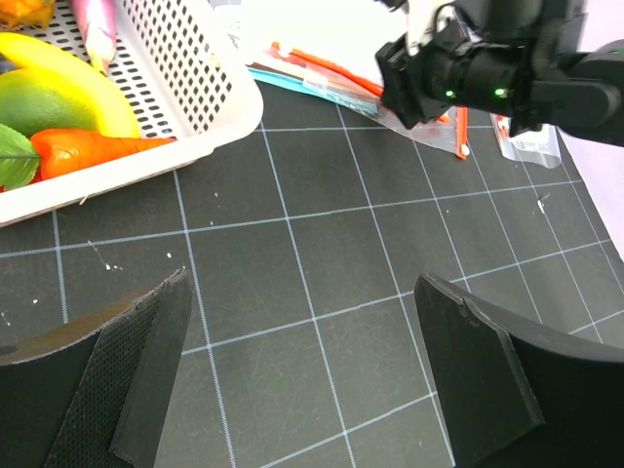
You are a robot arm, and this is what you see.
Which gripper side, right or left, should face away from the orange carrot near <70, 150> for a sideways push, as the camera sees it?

Right

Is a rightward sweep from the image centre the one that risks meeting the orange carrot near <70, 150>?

No

